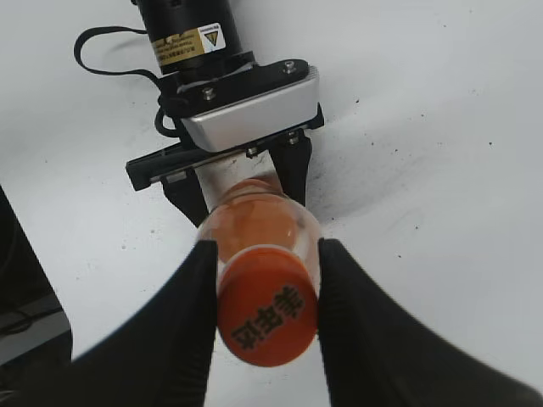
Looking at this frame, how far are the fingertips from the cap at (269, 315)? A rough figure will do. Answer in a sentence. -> I estimate 17 millimetres.
